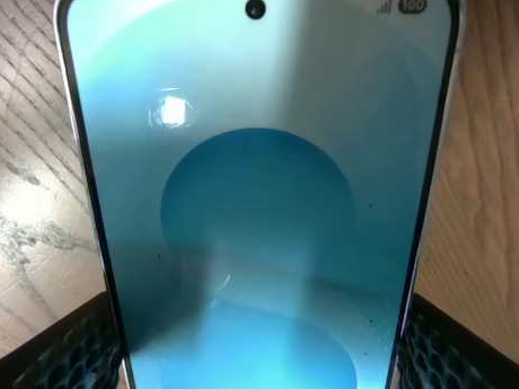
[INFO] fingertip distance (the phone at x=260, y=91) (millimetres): 58
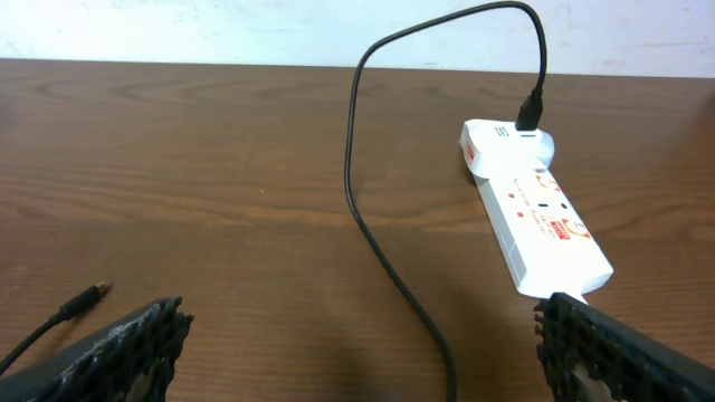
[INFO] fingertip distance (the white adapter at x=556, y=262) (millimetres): 193
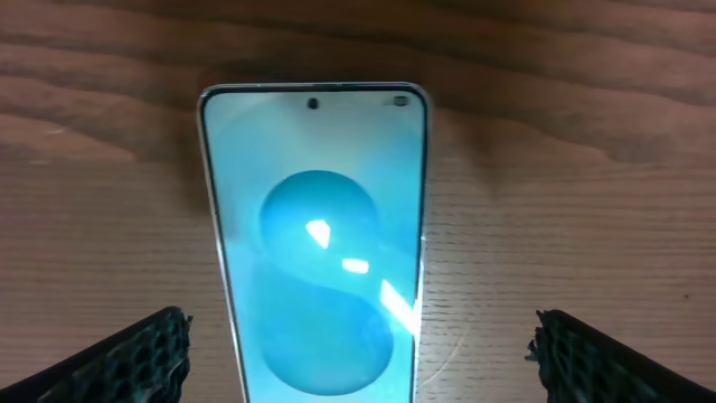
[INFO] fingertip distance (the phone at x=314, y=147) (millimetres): 55
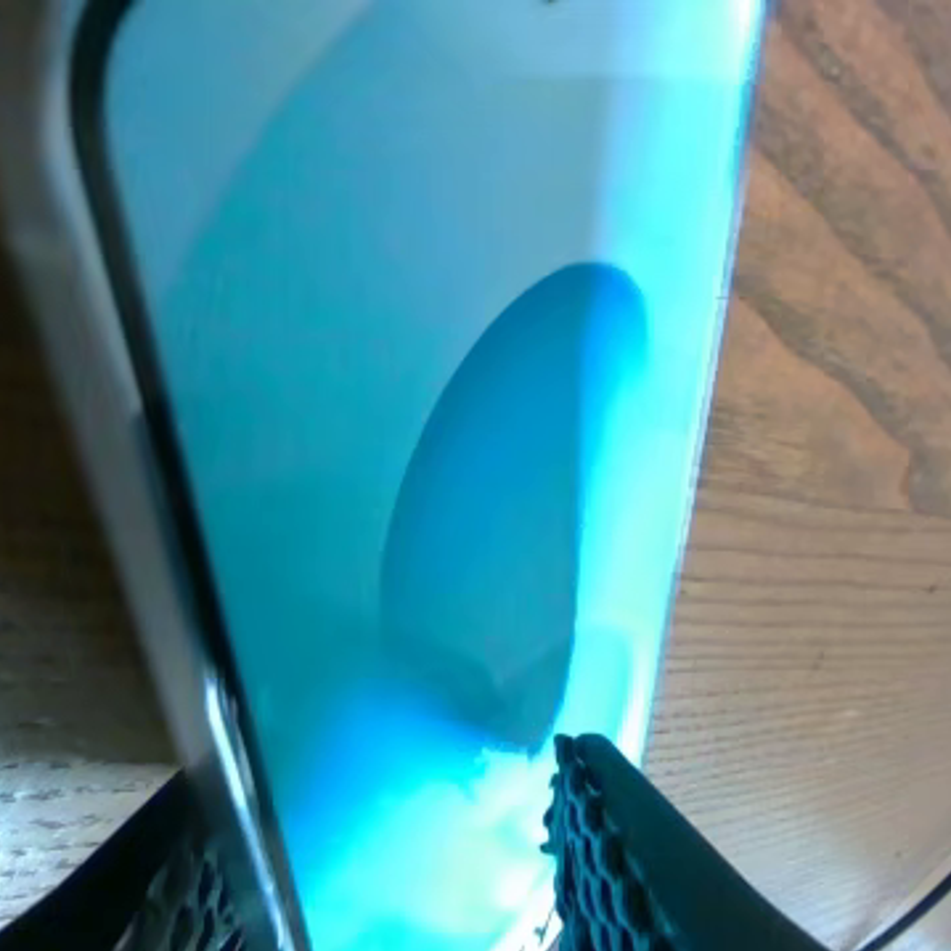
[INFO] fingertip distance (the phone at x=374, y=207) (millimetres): 61
